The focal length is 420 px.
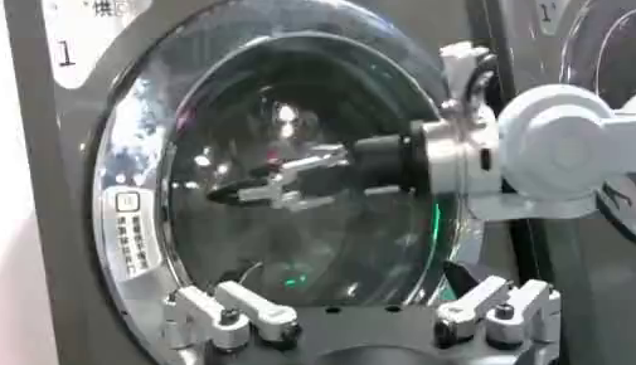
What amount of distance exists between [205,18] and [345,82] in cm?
21.0

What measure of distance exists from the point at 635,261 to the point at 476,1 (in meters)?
0.559

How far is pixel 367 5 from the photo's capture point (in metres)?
0.616

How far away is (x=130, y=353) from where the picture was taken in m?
0.498

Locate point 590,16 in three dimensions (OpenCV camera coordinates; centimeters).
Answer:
(53.4, -32.5, 77.7)

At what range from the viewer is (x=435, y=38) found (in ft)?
2.139

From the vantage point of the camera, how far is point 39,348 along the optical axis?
1138mm

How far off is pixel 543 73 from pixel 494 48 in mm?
101

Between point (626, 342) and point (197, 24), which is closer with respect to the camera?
point (197, 24)

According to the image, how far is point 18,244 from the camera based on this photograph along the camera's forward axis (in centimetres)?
114.6

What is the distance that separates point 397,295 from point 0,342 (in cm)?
108.5

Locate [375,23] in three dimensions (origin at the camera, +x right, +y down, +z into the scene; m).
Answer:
(0.083, -0.226, 0.581)

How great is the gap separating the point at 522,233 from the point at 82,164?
67.6 cm

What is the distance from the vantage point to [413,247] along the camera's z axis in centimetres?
62.8

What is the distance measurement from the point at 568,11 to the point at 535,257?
0.472 m

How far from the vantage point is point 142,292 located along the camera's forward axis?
49.9cm

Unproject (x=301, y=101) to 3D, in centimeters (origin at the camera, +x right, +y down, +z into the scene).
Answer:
(-2.3, -12.0, 61.2)

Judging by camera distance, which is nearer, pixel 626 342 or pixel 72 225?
pixel 72 225

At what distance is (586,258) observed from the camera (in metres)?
0.699

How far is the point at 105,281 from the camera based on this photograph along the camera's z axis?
1.625 feet
